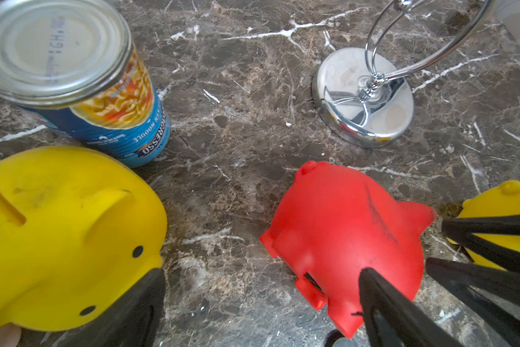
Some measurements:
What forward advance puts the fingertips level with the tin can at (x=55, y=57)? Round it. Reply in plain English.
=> Moving straight along its axis, the tool tip reaches the level of the tin can at (x=55, y=57) after 8 centimetres.
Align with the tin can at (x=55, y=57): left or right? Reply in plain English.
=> With the gripper as reference, the tin can at (x=55, y=57) sits to the left.
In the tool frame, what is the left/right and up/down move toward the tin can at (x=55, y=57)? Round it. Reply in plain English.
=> In the gripper frame, pointing the fingers straight at the tin can at (x=55, y=57) calls for a shift of 12 centimetres to the left and 9 centimetres up.
